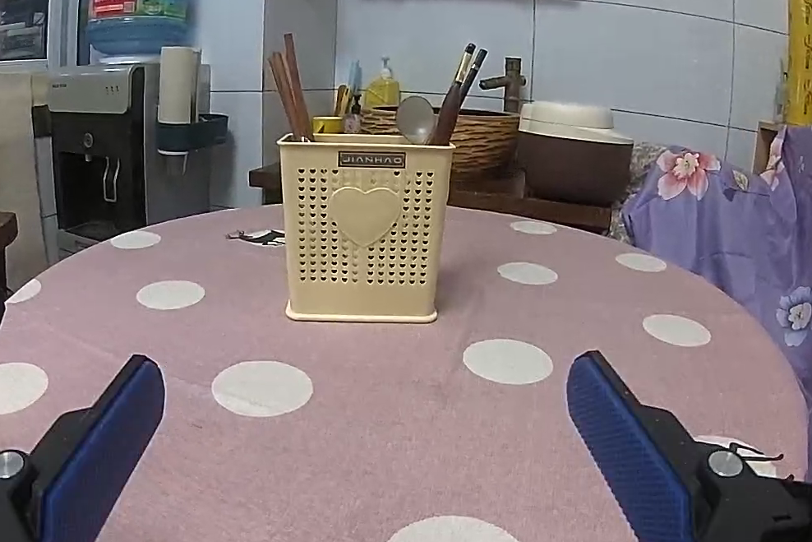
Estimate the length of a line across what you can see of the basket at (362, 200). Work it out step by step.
True span ≈ 13.1 cm
Edges: (285, 228), (443, 228)
Apparent span = 443 − 285 = 158 px
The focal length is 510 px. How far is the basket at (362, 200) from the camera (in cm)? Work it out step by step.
Depth = focal length × true span ÷ apparent span = 510 × 13.1 ÷ 158 = 42.3 cm
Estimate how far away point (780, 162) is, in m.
0.90
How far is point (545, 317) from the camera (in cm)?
44.7
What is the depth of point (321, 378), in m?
0.35
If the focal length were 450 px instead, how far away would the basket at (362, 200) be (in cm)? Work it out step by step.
Depth = focal length × true span ÷ apparent span = 450 × 13.1 ÷ 158 = 37.3 cm
